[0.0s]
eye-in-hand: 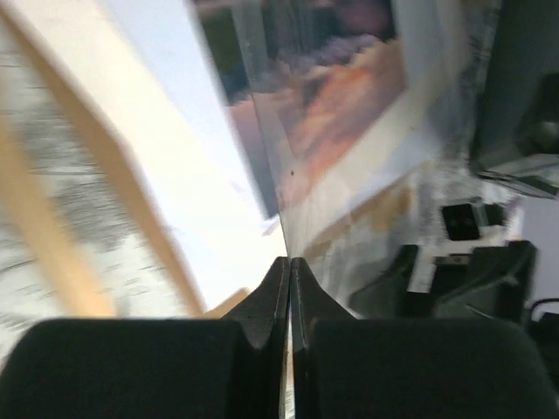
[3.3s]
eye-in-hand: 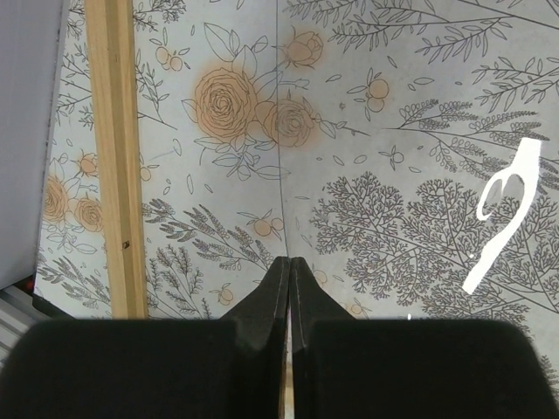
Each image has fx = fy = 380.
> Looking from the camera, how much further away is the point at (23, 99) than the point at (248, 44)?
Estimated 8.6 centimeters.
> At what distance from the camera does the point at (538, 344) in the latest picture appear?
About 19.8 centimeters.
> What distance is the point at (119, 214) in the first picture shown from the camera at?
Roughly 23.3 centimeters.
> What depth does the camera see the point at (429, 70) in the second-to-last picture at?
Maybe 38.7 centimeters.
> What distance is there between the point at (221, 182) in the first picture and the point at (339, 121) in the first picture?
12.2 centimeters
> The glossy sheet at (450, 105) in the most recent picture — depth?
The depth is 18.0 centimeters.
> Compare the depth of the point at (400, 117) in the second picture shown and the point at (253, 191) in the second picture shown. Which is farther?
It would be the point at (253, 191) in the second picture shown.
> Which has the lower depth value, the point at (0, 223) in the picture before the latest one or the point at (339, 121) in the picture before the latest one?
Going with the point at (0, 223) in the picture before the latest one.
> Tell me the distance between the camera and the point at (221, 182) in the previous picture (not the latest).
About 26.8 centimeters.
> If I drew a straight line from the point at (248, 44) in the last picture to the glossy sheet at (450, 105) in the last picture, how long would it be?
Just about 11.1 centimeters.
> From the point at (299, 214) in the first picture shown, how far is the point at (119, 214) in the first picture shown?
Close to 14.0 centimeters.
